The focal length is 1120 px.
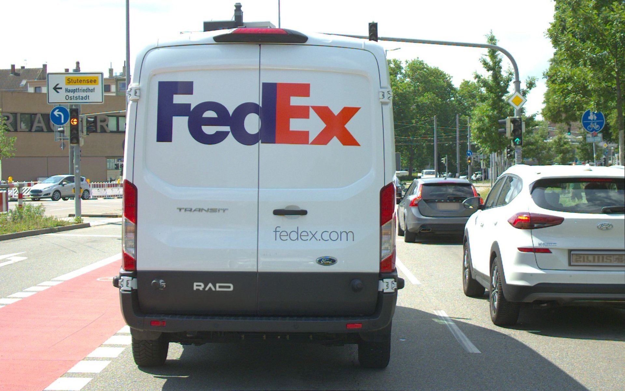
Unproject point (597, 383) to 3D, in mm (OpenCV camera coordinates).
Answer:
(2149, 1432, 8359)

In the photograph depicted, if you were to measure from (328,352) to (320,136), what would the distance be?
2.23 metres

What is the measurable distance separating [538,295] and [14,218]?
1861cm

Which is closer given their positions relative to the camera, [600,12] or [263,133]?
[263,133]

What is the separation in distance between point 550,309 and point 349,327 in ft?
13.8

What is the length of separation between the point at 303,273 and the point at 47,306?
5928 mm

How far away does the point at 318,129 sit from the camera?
25.0 ft

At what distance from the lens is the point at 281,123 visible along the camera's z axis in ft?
25.0

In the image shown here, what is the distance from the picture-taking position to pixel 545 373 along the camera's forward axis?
8773 millimetres

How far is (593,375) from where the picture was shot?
8715mm

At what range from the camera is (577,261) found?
34.3 ft

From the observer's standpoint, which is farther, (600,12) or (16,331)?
(600,12)

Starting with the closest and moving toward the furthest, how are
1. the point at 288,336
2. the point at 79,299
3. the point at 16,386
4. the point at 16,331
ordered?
the point at 288,336, the point at 16,386, the point at 16,331, the point at 79,299

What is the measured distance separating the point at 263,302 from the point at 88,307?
5413 millimetres

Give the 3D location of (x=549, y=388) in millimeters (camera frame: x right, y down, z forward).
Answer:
(1736, 1419, 8093)

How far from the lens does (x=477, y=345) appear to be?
10.1 meters

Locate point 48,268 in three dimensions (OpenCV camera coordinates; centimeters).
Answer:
(-406, 118, 1730)

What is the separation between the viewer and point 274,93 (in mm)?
7649

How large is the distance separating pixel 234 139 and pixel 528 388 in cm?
280

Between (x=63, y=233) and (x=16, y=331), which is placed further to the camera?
(x=63, y=233)

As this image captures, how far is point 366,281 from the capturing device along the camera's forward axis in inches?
299

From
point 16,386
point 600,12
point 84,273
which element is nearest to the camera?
point 16,386

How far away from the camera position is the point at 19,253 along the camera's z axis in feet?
66.0
